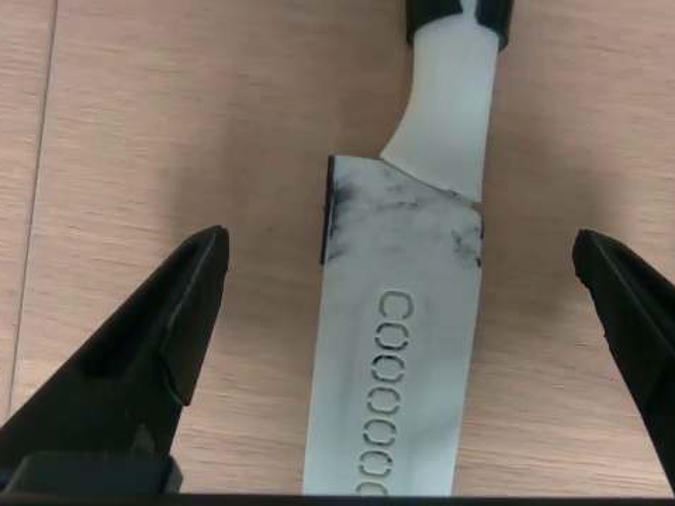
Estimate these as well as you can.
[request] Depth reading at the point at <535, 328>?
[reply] 0.146 meters
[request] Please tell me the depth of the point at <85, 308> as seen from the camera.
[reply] 0.152 meters
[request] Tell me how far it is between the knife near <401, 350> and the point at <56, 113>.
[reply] 0.133 meters
